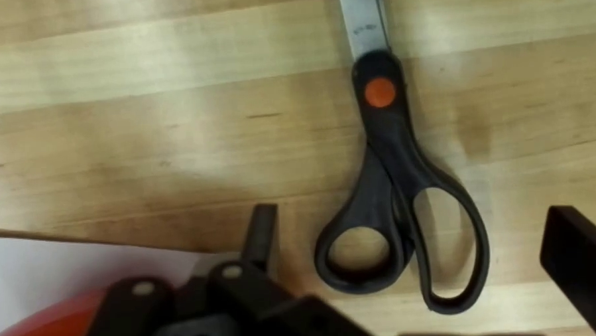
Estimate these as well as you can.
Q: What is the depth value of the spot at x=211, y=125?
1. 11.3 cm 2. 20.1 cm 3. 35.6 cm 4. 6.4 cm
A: 2
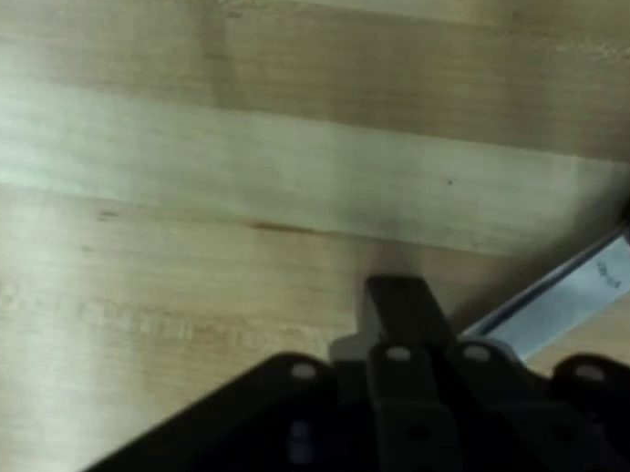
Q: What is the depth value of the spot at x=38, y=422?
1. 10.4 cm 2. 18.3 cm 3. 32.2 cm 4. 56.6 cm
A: 2
